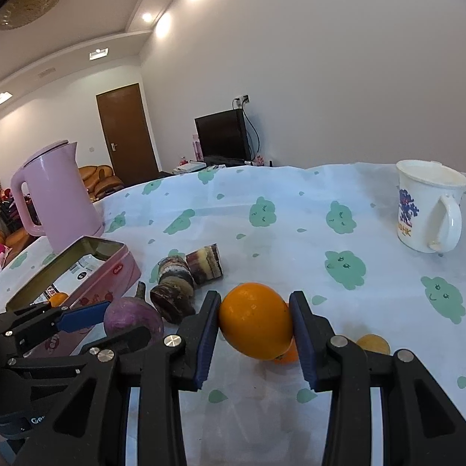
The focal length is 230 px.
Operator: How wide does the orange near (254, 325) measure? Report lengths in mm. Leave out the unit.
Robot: 34
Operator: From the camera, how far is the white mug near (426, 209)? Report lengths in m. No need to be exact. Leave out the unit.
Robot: 0.20
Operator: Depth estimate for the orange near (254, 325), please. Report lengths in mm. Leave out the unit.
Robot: 98
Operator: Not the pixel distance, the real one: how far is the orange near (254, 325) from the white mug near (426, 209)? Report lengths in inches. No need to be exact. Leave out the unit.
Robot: 9
